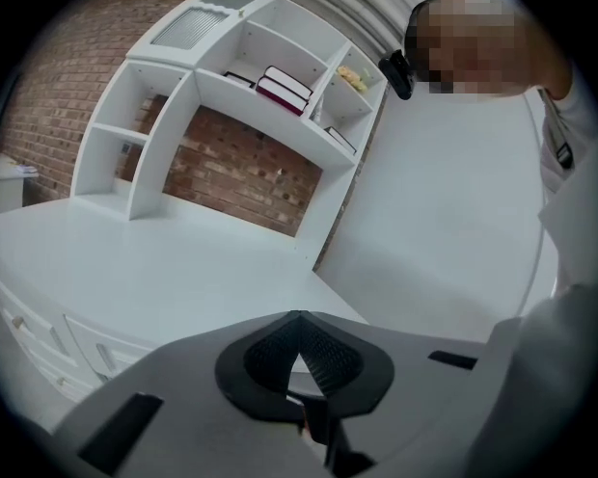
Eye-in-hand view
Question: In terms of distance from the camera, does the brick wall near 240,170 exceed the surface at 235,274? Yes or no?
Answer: yes

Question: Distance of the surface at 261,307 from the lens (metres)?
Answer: about 0.280 metres

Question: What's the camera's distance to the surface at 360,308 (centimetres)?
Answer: about 73.1 centimetres

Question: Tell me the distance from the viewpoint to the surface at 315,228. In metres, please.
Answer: about 0.698 metres

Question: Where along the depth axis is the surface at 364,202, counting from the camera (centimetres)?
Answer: about 89.6 centimetres

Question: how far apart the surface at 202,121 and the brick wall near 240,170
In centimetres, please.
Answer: about 31.2 centimetres

